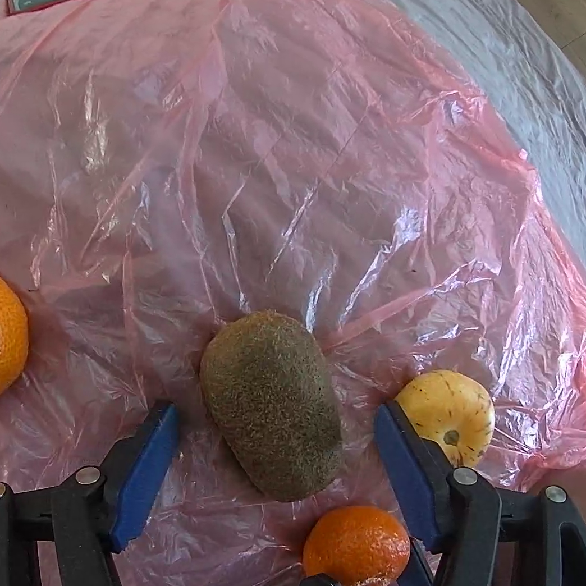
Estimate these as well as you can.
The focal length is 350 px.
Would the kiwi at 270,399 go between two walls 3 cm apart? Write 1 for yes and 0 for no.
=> 0
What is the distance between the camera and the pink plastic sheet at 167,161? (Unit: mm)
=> approximately 114 mm
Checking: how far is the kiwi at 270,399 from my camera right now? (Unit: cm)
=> approximately 10.6 cm
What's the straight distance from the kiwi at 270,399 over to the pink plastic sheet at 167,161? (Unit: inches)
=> approximately 3.6 in
